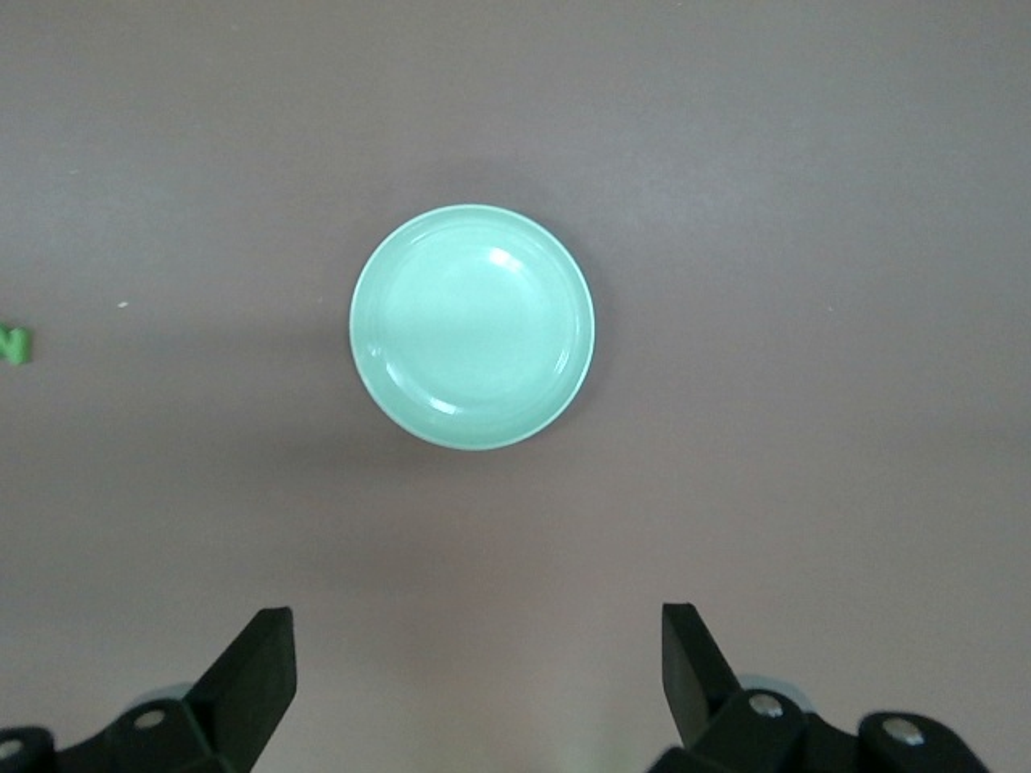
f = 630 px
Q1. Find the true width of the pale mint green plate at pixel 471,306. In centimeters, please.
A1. roughly 19.6 centimeters

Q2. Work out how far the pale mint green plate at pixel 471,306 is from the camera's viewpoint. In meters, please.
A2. roughly 0.516 meters

